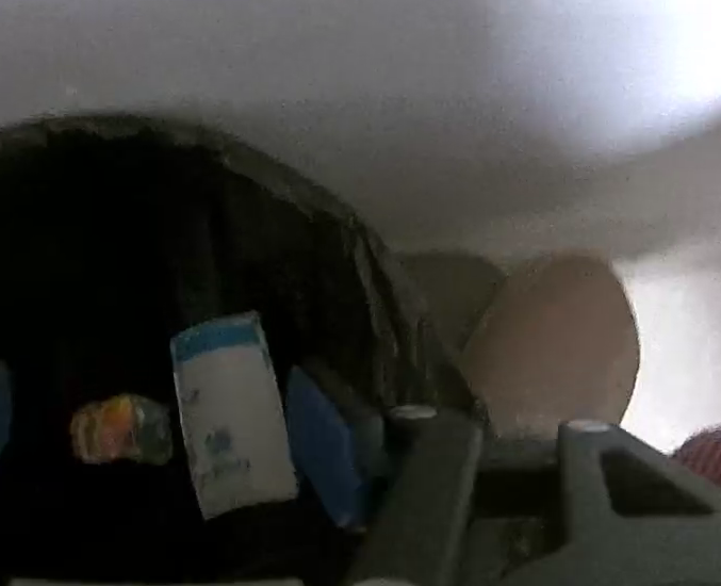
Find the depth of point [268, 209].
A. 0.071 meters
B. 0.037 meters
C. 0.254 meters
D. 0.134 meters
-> C
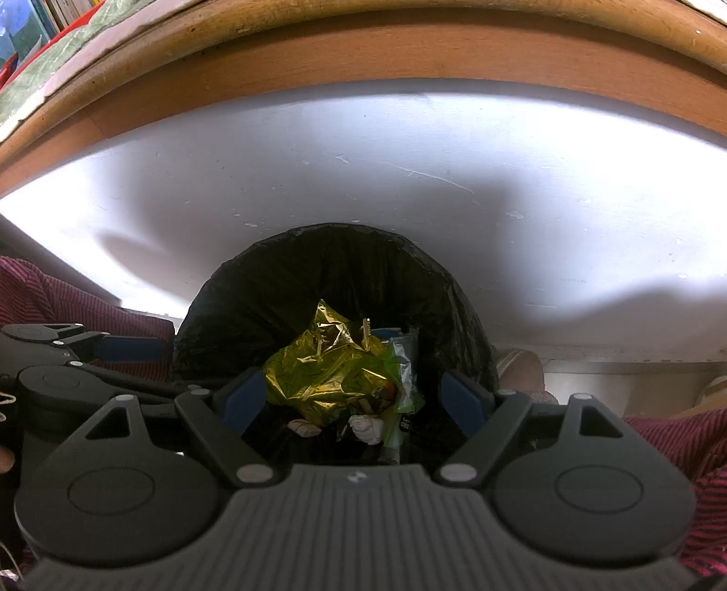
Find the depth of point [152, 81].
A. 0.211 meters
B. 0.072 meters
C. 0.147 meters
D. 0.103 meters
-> C
